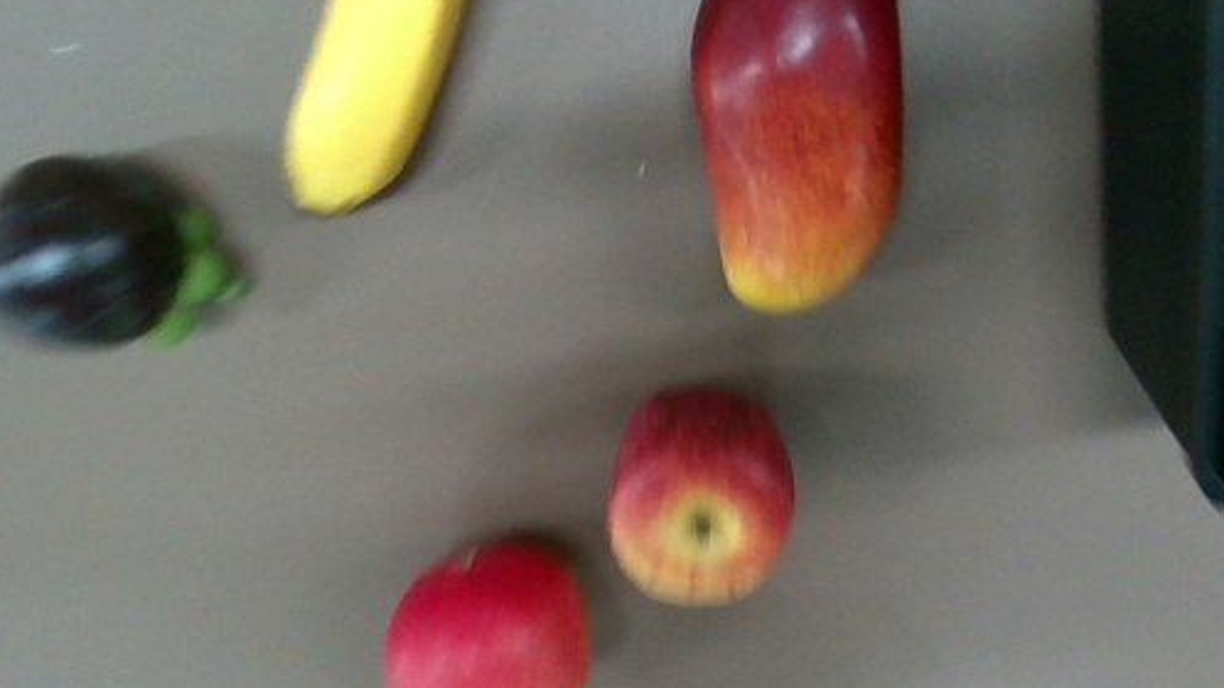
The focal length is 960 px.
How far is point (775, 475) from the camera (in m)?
0.323
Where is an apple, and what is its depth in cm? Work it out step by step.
Position in the image: (704, 473)
Edges: (700, 387), (700, 603)
Apparent size = 603 − 387 = 216 px
Physical size ≈ 7.6 cm
Depth = focal length × physical size ÷ apparent size = 960 × 7.6 ÷ 216 = 33.8 cm
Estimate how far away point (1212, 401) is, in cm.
26.3
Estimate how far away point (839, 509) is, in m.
0.389
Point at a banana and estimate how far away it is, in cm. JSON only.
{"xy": [387, 35], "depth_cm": 27.6}
